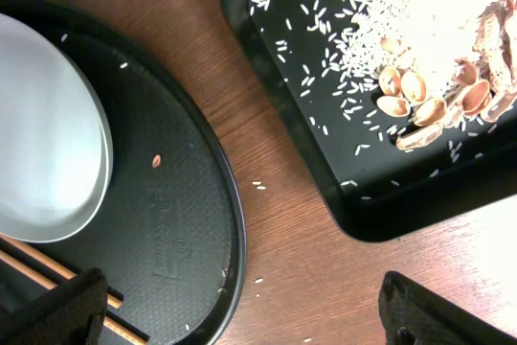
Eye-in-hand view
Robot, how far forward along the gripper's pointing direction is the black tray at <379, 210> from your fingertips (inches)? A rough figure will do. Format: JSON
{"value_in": 5}
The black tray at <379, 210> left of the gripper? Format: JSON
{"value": false}
